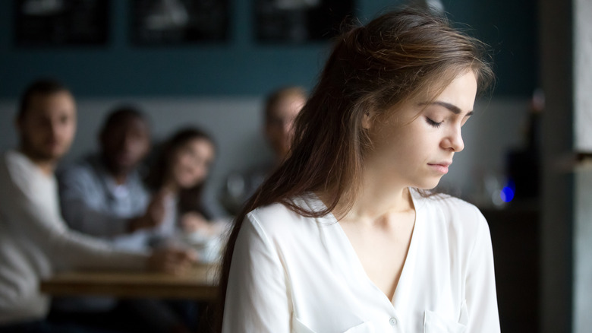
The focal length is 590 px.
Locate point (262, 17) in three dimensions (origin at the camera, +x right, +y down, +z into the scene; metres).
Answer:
(-0.22, -1.00, 3.99)

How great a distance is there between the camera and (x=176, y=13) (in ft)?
13.1

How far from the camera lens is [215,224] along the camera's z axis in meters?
2.70

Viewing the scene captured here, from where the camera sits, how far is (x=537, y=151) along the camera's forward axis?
3.38 meters

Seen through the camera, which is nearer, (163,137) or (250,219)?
(250,219)

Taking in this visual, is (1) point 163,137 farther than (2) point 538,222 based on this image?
Yes

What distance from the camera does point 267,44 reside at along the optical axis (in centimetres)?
401

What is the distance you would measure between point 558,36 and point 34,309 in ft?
5.73

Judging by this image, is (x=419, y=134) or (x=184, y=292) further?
(x=184, y=292)

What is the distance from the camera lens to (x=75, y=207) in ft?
8.18

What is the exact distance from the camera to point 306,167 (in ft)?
3.13

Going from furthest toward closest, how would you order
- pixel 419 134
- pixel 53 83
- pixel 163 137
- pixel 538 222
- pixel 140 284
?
1. pixel 163 137
2. pixel 538 222
3. pixel 53 83
4. pixel 140 284
5. pixel 419 134

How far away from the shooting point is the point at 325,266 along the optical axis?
0.91m

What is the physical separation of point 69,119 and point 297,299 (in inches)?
60.3

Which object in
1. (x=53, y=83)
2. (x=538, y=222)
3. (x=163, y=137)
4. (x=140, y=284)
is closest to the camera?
(x=140, y=284)

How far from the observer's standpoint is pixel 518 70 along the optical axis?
389 centimetres

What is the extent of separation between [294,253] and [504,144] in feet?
10.6

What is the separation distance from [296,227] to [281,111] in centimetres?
173

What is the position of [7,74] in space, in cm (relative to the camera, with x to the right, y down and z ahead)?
(-203, -65, 416)

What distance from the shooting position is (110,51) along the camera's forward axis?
4105 millimetres

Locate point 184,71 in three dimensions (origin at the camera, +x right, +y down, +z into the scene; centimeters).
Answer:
(-77, -65, 408)

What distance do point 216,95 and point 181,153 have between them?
42.9 inches

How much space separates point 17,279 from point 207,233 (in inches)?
30.9
